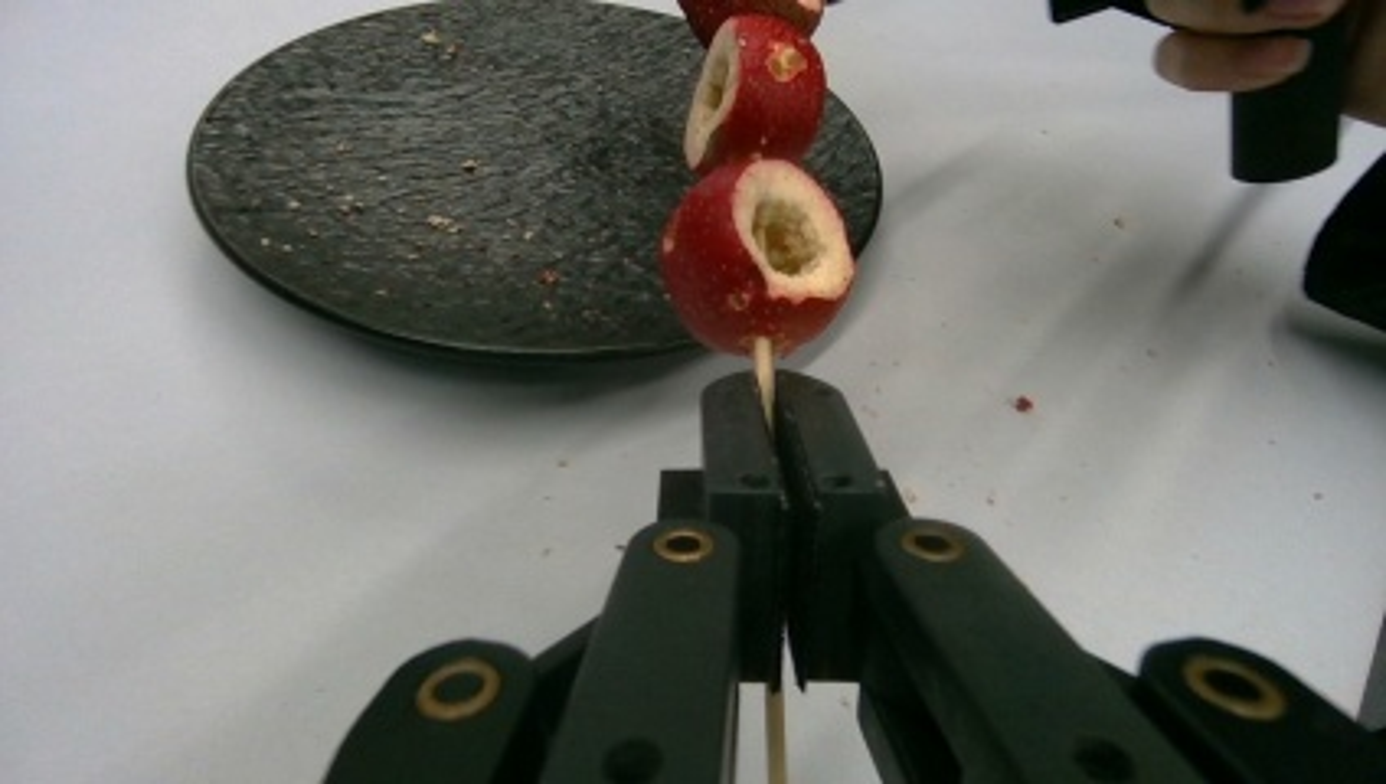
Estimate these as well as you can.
<question>Quick check: width of the cored red fruit located at (756, 266) (centimetres)?</question>
<answer>2.9</answer>
<question>What distance separates the round black textured plate located at (439, 178) from the cored red fruit located at (756, 266) (centimetres)?</question>
<answer>15.8</answer>
<question>How far away from the viewer does the cored red fruit located at (756, 266) sit (centimetres)?</question>
<answer>10.0</answer>
<question>Report the depth value at the round black textured plate. (in centimetres)</question>
<answer>22.1</answer>
